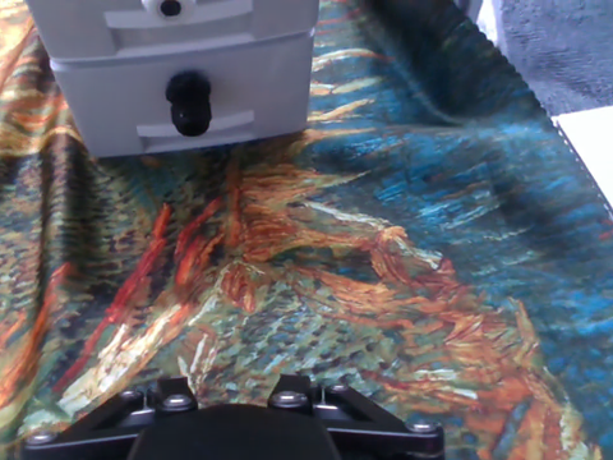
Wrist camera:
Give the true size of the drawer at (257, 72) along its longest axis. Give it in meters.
approx. 0.161 meters
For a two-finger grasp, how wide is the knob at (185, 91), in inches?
approx. 0.9 inches
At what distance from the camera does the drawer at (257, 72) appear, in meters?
approx. 0.376 meters
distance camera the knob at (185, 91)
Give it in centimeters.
approx. 35.6 centimeters
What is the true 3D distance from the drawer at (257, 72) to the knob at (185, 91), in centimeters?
approx. 5.2 centimeters
